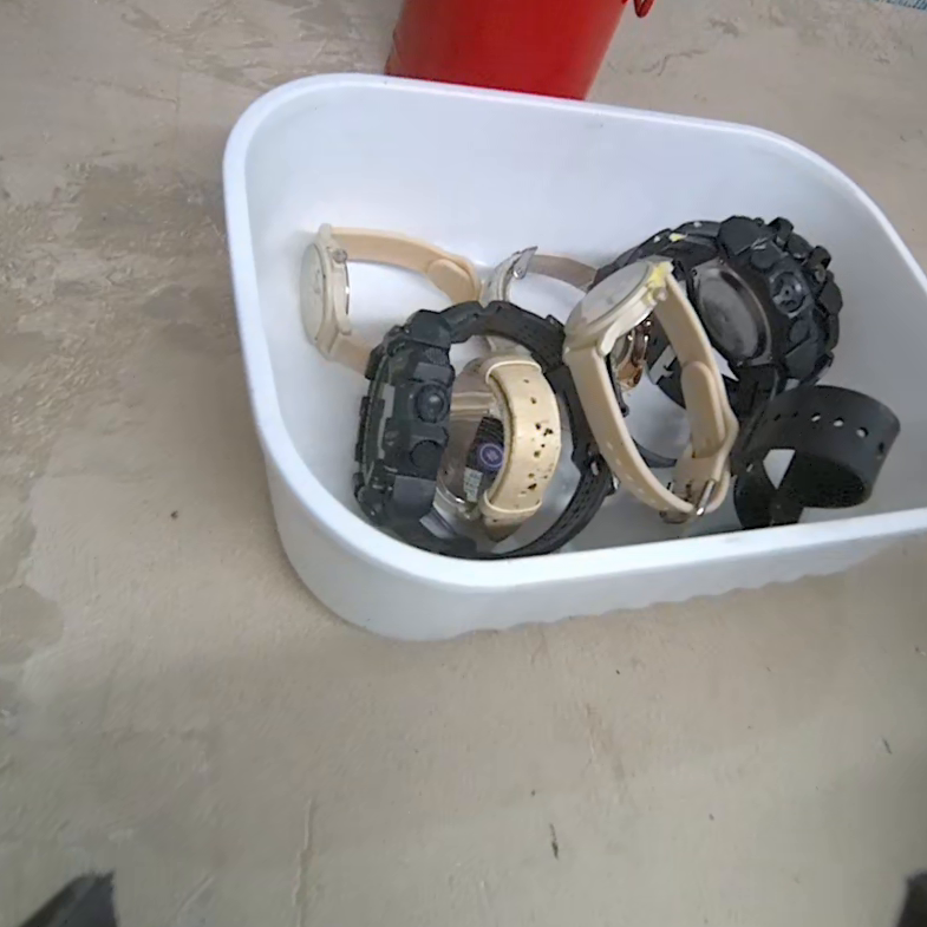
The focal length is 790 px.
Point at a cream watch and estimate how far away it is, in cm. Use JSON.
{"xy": [640, 294], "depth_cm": 22.7}
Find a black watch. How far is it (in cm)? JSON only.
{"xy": [412, 373], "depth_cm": 20.7}
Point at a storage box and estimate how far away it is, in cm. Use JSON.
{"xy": [491, 171], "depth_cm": 27.6}
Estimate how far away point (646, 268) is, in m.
0.23
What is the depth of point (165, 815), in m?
0.18
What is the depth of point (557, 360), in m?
0.24
